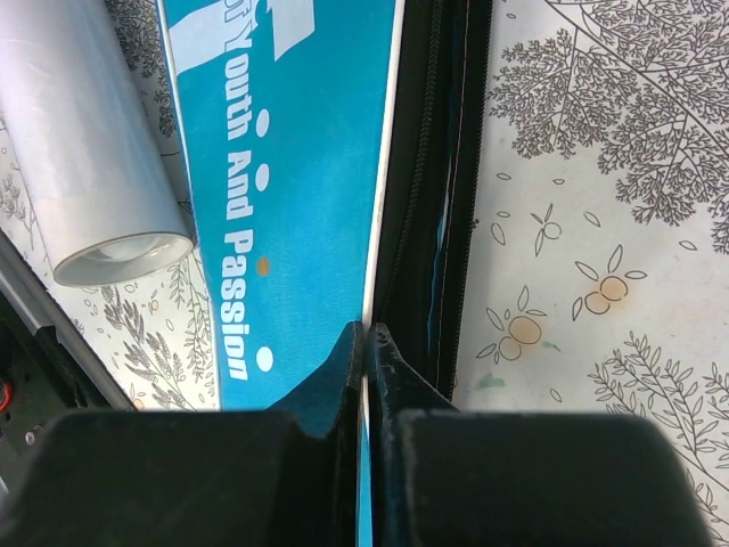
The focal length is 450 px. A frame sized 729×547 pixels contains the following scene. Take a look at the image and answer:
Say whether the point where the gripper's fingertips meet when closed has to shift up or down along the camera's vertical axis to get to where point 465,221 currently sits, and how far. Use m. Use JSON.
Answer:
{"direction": "up", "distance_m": 0.043}

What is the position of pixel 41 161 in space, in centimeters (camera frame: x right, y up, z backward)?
(-15.5, 5.5, -20.8)

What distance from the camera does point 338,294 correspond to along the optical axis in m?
0.159

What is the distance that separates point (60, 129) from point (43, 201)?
0.036 metres

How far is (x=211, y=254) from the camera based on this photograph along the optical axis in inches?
8.37

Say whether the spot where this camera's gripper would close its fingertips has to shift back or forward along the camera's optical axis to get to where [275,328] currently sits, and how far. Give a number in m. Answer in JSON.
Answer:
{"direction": "forward", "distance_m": 0.033}

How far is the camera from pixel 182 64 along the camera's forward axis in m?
0.229

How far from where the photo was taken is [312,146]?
0.172m

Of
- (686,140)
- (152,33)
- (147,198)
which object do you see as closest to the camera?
(686,140)

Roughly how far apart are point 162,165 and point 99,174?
0.123 ft

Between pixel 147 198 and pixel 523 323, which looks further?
pixel 147 198

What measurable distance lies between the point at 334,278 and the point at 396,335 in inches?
1.19

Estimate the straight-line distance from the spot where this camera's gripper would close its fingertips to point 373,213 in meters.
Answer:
0.042

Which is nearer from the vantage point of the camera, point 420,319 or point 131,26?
point 420,319

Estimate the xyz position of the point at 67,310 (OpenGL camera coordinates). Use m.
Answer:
(-0.206, -0.022, -0.302)

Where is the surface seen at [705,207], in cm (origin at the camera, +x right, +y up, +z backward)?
(11.9, 2.5, -15.6)

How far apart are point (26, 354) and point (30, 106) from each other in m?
0.183

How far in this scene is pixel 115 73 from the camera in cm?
23.8

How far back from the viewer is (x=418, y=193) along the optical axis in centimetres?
16.1

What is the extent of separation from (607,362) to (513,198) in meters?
0.074

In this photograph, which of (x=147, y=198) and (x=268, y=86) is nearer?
(x=268, y=86)

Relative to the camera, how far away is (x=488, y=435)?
32mm

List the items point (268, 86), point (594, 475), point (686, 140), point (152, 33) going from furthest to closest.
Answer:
point (152, 33), point (268, 86), point (686, 140), point (594, 475)

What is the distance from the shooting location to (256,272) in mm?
190

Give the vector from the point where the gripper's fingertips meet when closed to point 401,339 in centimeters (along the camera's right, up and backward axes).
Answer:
(1.3, -0.2, -1.1)

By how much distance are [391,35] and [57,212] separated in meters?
0.168

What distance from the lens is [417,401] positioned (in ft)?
0.270
